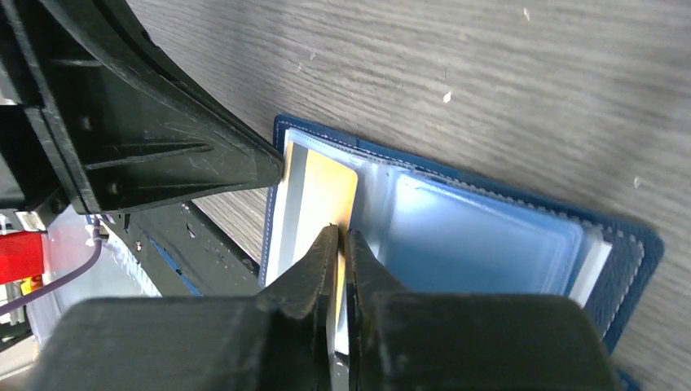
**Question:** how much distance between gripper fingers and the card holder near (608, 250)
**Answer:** My estimate: 0.092 m.

